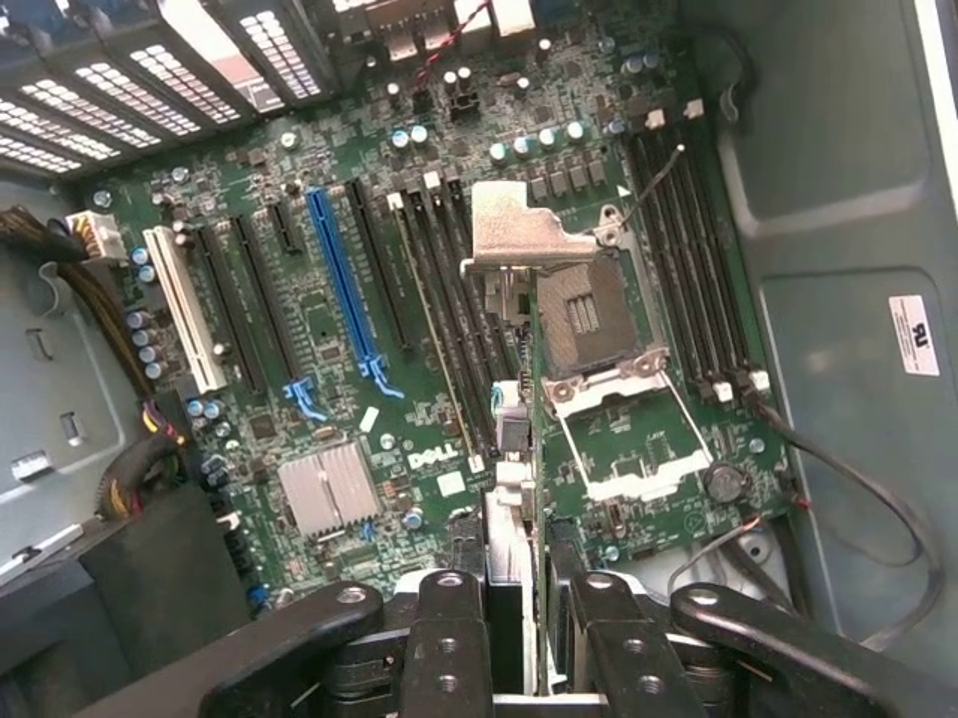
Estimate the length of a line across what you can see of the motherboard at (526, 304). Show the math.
Real size ≈ 30.5 cm
Edge pixels: (186, 414), (734, 237)
Size in pixels = √((734 - 186)² + (414 - 237)²) = 576 px
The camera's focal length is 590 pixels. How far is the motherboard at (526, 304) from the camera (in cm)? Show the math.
Depth = focal length · real size / size in pixels = 590 · 30.5 / 576 = 31.2 cm
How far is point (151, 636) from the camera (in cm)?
22.5
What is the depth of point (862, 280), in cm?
23.4
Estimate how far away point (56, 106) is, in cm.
22.4
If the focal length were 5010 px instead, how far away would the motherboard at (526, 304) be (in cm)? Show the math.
Depth = focal length · real size / size in pixels = 5010 · 30.5 / 576 = 265.3 cm
